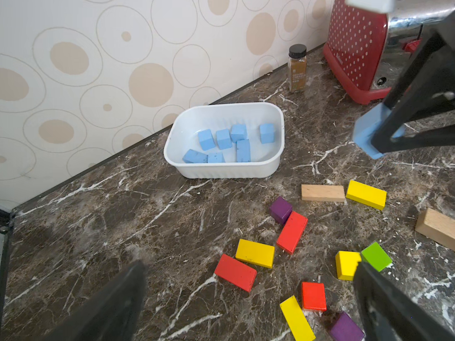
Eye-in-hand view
Should the yellow brick seen at (363, 193) go left or right if it is to be horizontally centred in this photo?
left

On the image's horizontal axis, does the yellow brick seen at (363, 193) fall left or right of the yellow slab seen at (257, 253)?
right

Is the red block seen at (232, 270) on the right-hand or left-hand side of the yellow brick seen at (363, 193) in this picture?
left

As the frame is displayed, does the yellow slab seen at (257, 253) sit down or up from the yellow brick seen at (363, 193)?
down

